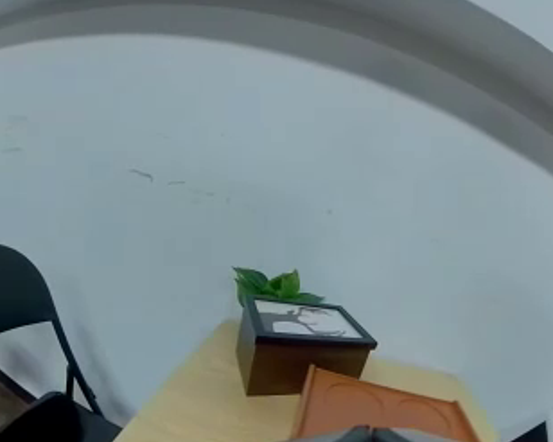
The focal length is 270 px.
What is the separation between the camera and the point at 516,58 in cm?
41.4

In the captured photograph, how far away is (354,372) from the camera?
1.338 feet

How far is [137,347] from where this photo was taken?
2.461 ft

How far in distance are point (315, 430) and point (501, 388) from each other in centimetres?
66.2

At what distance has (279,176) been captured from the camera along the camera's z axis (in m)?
0.626

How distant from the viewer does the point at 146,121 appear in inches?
28.16

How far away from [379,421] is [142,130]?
807mm

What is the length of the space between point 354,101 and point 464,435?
0.661 m

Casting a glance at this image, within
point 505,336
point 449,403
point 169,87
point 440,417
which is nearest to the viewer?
point 440,417

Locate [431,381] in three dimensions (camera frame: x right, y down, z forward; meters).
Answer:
(0.341, 0.365, 0.473)

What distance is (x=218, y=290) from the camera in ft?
2.202

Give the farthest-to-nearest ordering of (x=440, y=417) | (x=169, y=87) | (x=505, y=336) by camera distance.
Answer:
(x=169, y=87), (x=505, y=336), (x=440, y=417)

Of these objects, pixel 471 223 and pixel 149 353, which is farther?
pixel 149 353

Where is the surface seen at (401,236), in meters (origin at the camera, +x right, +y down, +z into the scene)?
(0.269, 0.025, 0.556)

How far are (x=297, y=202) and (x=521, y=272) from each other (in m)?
0.575

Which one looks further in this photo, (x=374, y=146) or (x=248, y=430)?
(x=374, y=146)

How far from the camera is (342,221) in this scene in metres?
0.591

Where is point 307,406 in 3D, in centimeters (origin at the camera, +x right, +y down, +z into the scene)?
(2.4, 21.7, 27.4)

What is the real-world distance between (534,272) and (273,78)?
78.2 cm

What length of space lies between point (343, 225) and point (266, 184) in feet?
0.635

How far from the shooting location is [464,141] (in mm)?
517

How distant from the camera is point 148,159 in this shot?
28.10 inches

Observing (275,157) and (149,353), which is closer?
(275,157)
